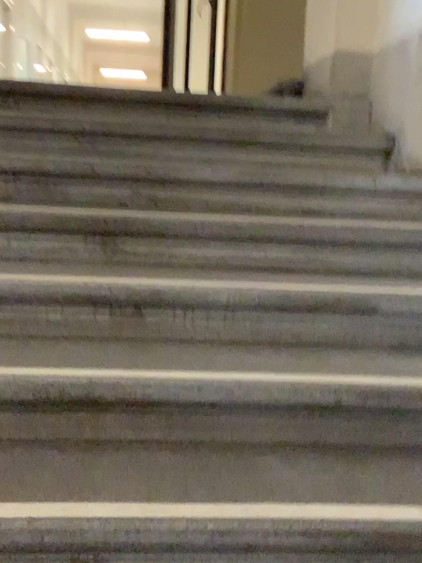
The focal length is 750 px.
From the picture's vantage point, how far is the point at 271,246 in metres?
2.17

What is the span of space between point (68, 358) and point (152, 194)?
2.86 ft

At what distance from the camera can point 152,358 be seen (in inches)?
65.8

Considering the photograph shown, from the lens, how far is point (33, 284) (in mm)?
1830

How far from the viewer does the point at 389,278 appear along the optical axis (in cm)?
209

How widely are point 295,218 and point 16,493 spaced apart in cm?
132

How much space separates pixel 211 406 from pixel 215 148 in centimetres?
132

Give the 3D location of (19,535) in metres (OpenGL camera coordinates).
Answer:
(-0.31, -0.41, -1.21)

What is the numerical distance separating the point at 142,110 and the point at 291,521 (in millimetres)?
1829

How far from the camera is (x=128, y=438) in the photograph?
1.54 meters

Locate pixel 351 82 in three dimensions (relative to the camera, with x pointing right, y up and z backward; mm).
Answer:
(577, 819, -3082)

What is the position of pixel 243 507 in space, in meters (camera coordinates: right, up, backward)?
(0.05, -0.38, -1.27)

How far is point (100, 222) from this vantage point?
2178 millimetres

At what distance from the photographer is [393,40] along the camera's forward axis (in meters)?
2.89

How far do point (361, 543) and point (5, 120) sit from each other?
1.92 metres

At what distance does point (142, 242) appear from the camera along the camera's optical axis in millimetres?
2107

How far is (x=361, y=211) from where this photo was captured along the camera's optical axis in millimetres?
2393

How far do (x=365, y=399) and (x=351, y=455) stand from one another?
121mm
